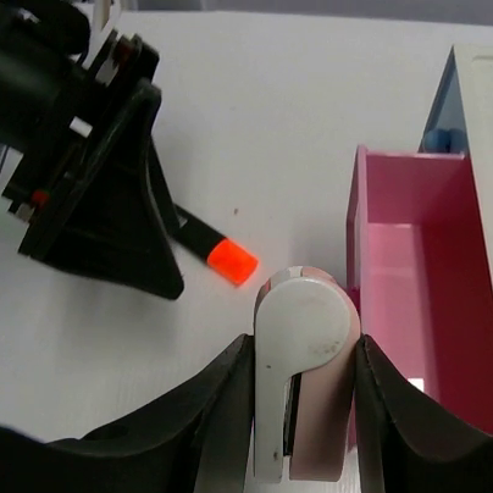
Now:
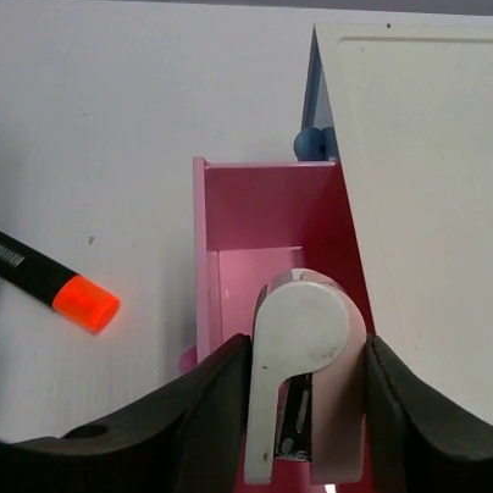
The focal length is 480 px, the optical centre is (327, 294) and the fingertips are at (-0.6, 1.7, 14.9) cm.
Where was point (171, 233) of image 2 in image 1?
[302, 211]
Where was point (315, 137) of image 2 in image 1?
[442, 136]
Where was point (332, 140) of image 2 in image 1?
[461, 142]
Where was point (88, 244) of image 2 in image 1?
[234, 214]
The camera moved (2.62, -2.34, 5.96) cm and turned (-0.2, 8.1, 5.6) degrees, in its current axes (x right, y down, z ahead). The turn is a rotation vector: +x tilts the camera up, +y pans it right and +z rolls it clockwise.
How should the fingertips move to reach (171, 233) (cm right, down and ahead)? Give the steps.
In image 1: (302, 211)
Lens distortion: small
With the camera's turn undone = (302, 211) rotated by (0.2, -8.1, -5.6) degrees = (225, 214)
Parallax in x = 225 − 171 = 54 px
Pixels from centre = 225 − 327 = -102 px
Depth = (focal length × move right − pixels from centre × move ahead) ÷ parallax = (480 × 2.62 − (-102) × 5.96) ÷ 54 = (1257.6 − (-607.92)) ÷ 54 = 1865.52 ÷ 54 = 34.5 cm
Right of the camera = (x − centre x) × depth ÷ focal length = (171 − 327) × 34.5 ÷ 480 = -11.2 cm
Down from the camera = (y − centre y) × depth ÷ focal length = (233 − 294) × 34.5 ÷ 480 = -4.4 cm
From the fingertips = (right, down, depth) − fingertips = (-11.2, -4.4, 34.5) − (-0.6, 1.7, 14.9) = (-10.6, -6.1, 19.6) cm
Is that point where the fingertips would close? no
